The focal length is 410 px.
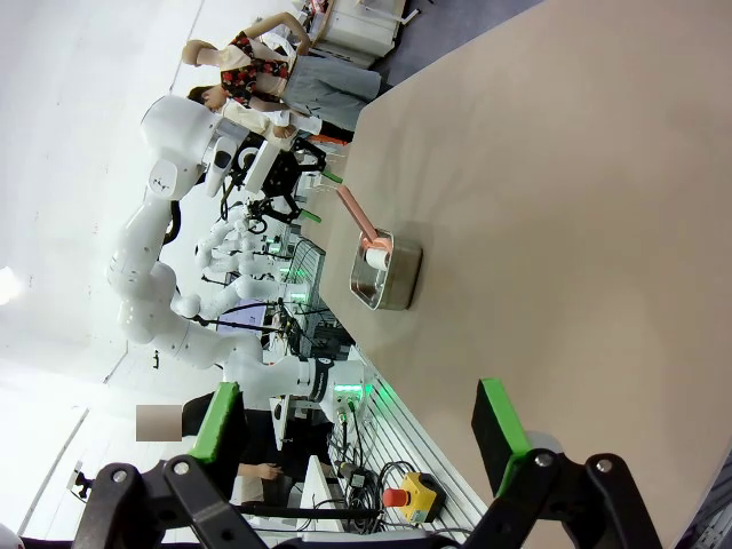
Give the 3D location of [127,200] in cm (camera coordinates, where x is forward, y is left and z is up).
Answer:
(388.0, 256.8, 88.1)

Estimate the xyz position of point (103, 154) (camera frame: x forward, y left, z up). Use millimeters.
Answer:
(3716, 2857, 1387)

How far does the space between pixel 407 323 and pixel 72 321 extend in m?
4.506

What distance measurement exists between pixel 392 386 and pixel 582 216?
425mm

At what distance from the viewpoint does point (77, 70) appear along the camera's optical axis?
3.438 m

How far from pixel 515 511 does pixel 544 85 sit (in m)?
0.474

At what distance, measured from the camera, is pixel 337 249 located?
1.150 metres

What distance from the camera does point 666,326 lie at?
24.7cm

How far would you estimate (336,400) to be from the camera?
1123 mm

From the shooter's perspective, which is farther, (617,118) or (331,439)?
(331,439)

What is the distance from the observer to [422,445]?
811mm

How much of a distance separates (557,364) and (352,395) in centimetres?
84.3

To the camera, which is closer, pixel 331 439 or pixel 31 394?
pixel 331 439

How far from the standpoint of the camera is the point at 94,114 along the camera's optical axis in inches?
142.20

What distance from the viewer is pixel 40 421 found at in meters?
2.765

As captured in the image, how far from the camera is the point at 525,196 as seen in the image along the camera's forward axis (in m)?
0.434

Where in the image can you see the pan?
(383, 275)
